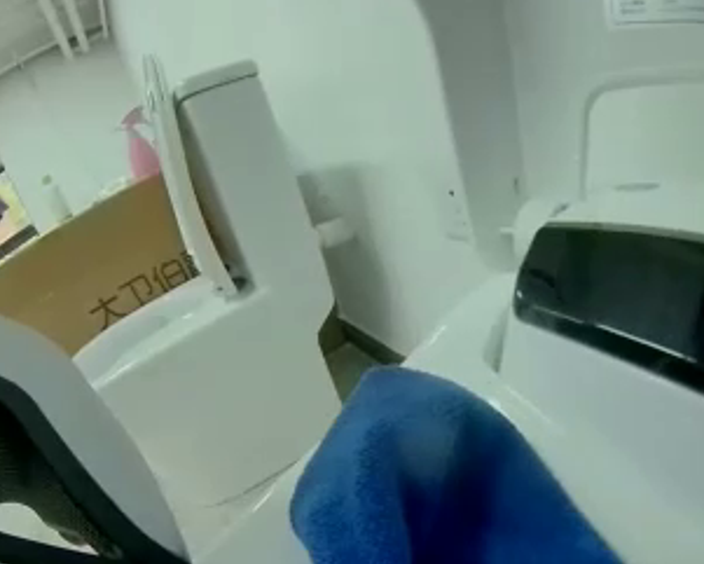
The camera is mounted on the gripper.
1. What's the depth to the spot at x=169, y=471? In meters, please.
0.60
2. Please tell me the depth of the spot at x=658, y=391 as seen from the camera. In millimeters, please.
76
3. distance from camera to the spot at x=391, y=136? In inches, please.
22
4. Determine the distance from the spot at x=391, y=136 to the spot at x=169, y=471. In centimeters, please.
73
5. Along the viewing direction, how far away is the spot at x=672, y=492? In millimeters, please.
64
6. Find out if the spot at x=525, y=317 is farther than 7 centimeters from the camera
Yes.
